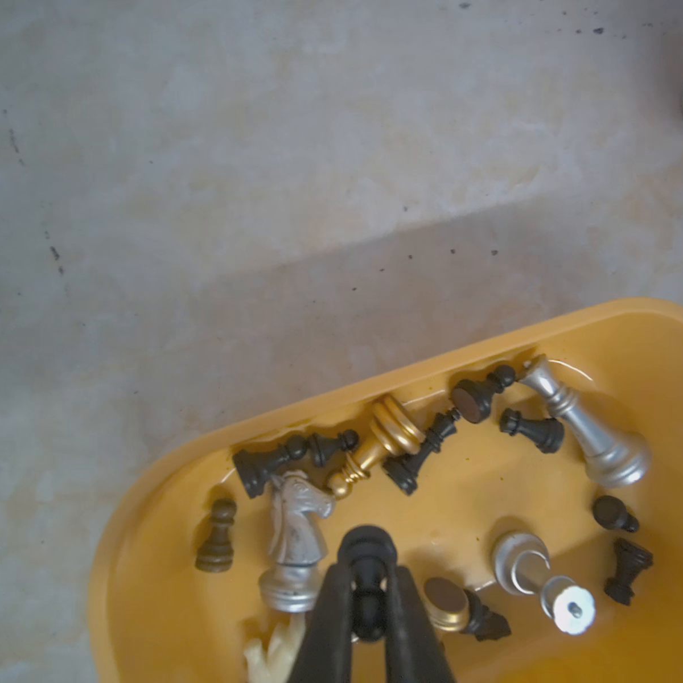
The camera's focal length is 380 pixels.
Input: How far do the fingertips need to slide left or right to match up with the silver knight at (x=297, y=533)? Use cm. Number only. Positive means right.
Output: -2.4
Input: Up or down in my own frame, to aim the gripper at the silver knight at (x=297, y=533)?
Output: down
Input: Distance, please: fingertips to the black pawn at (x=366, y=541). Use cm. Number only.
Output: 0.7
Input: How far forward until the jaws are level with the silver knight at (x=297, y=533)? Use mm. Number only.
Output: 53
